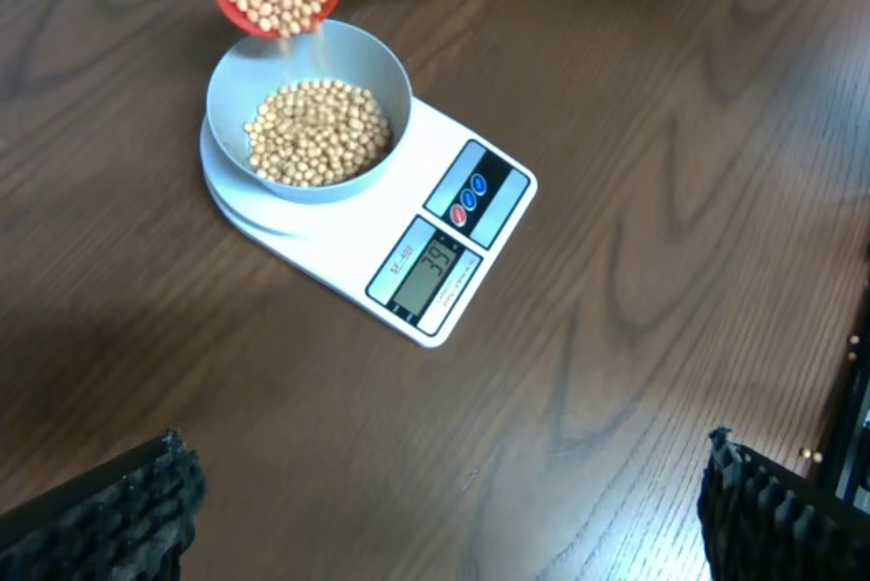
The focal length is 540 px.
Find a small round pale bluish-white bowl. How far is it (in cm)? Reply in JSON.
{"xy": [343, 53], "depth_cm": 35.2}
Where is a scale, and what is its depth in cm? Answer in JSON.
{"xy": [397, 244], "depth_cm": 36.3}
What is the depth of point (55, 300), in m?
0.346
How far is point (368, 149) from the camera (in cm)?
35.2
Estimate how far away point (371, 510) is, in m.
0.331
